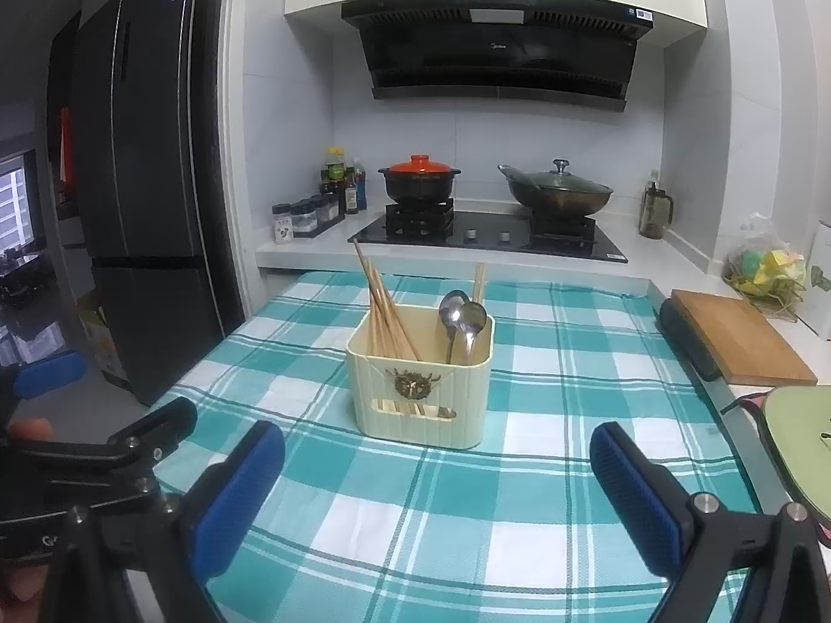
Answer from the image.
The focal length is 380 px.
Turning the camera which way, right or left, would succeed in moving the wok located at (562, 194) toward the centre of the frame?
right
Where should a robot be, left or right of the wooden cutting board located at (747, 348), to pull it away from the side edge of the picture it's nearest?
left
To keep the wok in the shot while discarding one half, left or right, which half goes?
left
